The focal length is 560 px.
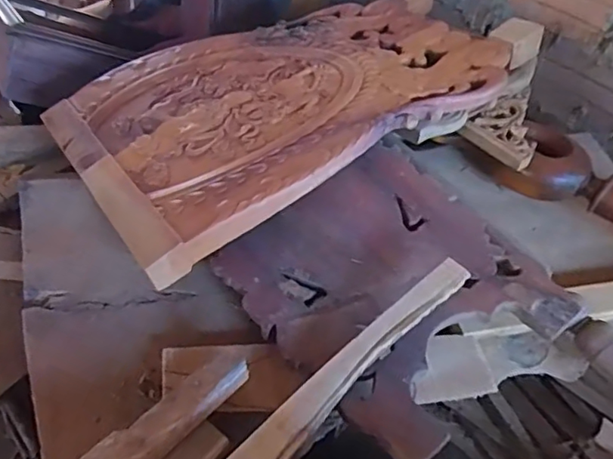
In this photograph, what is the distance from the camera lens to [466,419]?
0.829 m

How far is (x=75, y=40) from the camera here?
2.864 ft

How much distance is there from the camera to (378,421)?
521mm

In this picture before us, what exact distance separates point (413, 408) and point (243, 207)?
0.240 metres

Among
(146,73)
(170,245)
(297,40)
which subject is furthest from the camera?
(297,40)

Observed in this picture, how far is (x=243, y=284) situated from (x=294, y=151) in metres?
0.153

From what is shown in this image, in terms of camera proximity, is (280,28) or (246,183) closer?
(246,183)

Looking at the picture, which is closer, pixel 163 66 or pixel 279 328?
pixel 279 328

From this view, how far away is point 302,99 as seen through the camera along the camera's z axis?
683 mm

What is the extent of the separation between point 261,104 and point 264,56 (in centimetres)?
12.1

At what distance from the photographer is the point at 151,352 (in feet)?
1.841

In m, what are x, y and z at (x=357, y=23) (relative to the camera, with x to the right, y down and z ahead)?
(0.075, -0.322, 0.877)

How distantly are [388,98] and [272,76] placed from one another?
0.150 metres

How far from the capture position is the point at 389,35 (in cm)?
84.9

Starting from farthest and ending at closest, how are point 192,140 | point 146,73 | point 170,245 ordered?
point 146,73, point 192,140, point 170,245

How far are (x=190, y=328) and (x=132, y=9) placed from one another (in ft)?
2.432

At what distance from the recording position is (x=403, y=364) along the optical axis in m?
0.550

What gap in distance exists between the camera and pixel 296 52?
2.557 feet

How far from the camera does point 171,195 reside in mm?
577

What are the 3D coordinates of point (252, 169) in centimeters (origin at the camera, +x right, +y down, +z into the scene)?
(-6.0, -6.5, 59.2)

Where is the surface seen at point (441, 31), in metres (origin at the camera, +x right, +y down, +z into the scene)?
(0.194, -0.295, 0.853)

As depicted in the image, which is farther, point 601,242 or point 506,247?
point 601,242

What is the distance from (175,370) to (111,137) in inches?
11.56
